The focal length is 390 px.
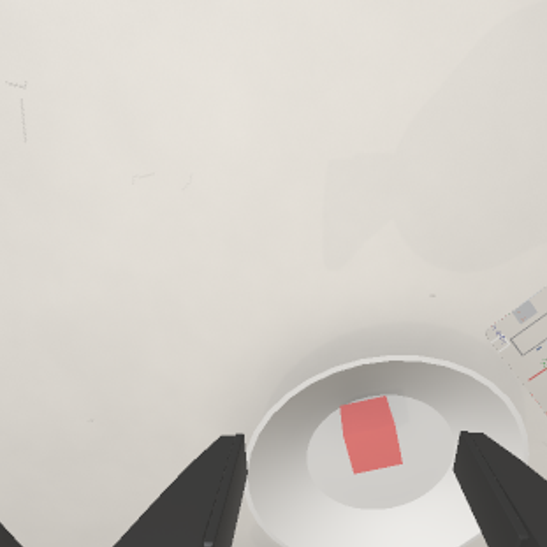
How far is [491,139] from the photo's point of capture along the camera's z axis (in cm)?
16.7

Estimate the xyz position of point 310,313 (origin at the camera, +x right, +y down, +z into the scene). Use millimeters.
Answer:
(20, 23, 194)

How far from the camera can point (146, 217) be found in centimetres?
19.0

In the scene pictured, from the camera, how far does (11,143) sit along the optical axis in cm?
18.9

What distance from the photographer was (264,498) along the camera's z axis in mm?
204

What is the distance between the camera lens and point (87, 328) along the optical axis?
20.7cm

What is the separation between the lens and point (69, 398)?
220 millimetres

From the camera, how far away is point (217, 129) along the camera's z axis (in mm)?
178

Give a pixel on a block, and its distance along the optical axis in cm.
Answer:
[370,435], 17.4 cm

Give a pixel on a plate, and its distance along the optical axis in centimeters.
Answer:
[386, 502], 21.7 centimeters

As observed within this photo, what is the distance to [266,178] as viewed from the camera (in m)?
0.18
